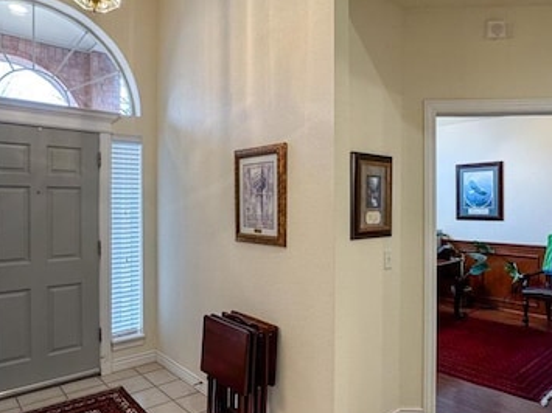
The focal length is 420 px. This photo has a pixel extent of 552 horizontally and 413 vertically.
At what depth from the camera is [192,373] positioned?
326cm

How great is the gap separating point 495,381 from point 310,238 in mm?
2278

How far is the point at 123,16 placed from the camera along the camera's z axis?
3512 millimetres

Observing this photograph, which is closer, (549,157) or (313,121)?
(313,121)

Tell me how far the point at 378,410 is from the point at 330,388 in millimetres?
610

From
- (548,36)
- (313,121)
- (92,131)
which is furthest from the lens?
(92,131)

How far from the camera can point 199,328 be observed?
3184 millimetres

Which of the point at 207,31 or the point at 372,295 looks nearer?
the point at 372,295

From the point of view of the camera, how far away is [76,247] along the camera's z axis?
3.29 metres

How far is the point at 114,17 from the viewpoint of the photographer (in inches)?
136

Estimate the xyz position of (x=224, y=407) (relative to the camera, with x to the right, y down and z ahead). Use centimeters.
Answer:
(-32, 124, 256)

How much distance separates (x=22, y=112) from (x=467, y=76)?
310 centimetres

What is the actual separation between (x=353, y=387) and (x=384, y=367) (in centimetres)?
32

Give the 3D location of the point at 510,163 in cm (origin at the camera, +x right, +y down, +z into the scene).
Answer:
(311, -56, 562)

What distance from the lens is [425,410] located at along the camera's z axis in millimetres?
2743

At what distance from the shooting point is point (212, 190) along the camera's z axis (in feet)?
10.1

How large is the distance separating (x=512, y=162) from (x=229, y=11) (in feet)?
14.6

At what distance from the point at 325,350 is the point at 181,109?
221 cm

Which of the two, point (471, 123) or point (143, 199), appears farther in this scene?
point (471, 123)

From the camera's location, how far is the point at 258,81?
2614 millimetres

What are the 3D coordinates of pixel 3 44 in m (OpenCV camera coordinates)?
(-2.03, -1.21, 3.09)

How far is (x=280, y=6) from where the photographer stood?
2466 millimetres

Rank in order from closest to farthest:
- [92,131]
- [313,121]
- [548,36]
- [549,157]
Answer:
[313,121], [548,36], [92,131], [549,157]
